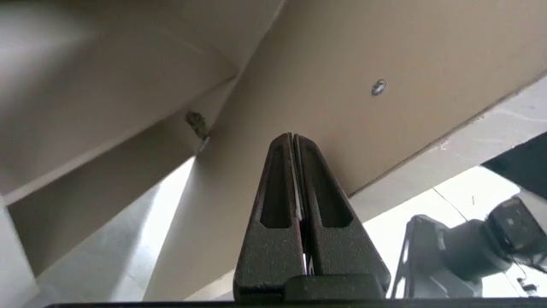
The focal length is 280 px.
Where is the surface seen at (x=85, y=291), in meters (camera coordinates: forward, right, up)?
(0.545, -0.378, -0.268)

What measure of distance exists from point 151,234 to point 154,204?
7.5cm

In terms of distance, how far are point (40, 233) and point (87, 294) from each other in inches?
7.03

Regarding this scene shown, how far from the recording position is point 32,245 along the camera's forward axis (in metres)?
0.436

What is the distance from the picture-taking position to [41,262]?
43.2 cm

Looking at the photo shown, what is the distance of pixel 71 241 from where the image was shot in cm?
46.4

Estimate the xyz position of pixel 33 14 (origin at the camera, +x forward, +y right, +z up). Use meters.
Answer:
(0.344, -0.303, 0.181)

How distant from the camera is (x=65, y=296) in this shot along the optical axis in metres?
0.533

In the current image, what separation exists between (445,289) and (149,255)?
1.974 ft

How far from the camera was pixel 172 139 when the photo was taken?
2.190 ft

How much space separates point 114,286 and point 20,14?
0.510m

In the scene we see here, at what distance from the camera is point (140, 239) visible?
653 mm

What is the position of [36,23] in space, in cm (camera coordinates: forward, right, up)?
(34.0, -29.6, 16.7)

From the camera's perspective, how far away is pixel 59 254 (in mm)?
448

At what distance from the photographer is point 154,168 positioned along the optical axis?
60.9 centimetres

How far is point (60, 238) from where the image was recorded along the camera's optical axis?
459 millimetres
